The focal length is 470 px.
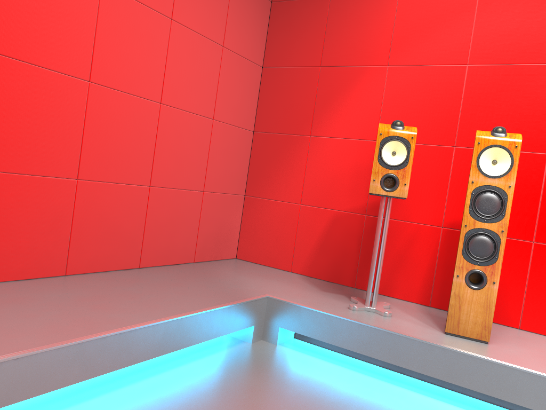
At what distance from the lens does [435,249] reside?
2931mm

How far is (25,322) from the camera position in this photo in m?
1.70

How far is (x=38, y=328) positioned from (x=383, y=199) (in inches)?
69.6

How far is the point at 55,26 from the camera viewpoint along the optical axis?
220cm

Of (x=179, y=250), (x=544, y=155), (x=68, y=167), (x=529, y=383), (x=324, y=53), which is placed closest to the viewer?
(x=529, y=383)

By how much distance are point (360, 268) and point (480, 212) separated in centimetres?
105

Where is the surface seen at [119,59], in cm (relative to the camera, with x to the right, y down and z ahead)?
(-82, -78, 253)

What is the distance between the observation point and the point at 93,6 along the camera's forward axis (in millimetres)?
2358

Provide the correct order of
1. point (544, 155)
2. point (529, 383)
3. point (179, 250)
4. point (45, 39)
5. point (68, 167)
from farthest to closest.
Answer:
point (179, 250), point (544, 155), point (68, 167), point (45, 39), point (529, 383)

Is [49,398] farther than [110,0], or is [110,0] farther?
[110,0]

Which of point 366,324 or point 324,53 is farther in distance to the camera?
point 324,53

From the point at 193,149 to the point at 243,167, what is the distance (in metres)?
0.60

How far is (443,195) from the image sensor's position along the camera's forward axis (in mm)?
2920

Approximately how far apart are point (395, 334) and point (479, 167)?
902mm

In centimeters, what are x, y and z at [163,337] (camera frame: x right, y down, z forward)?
(-45, 55, 195)

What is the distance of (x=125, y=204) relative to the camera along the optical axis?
8.88ft

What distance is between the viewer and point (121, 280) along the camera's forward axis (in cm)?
252

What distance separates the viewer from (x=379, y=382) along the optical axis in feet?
7.43

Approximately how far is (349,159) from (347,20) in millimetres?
976

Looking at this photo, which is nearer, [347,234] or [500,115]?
[500,115]

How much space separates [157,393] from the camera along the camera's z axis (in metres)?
1.84

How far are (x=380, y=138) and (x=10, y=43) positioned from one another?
182cm

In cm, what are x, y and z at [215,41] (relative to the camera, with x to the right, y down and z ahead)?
(-38, -109, 316)
